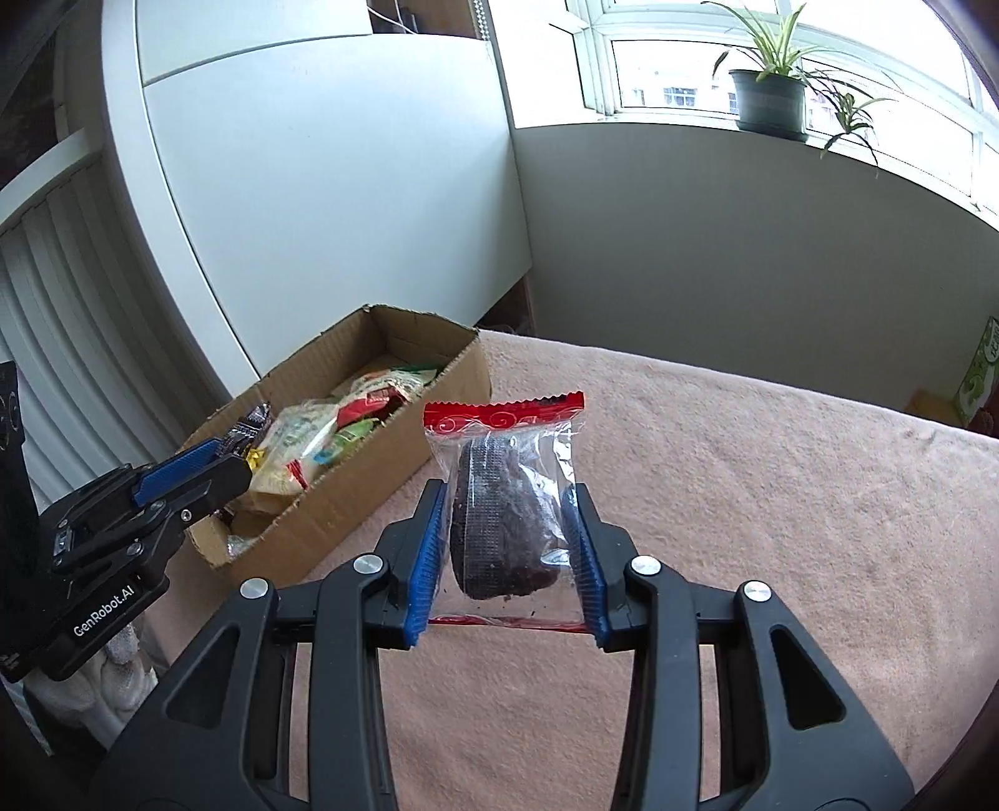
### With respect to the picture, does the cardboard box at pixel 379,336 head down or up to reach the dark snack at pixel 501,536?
down

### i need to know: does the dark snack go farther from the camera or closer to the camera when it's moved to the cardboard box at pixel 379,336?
farther

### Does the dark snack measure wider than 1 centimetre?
yes

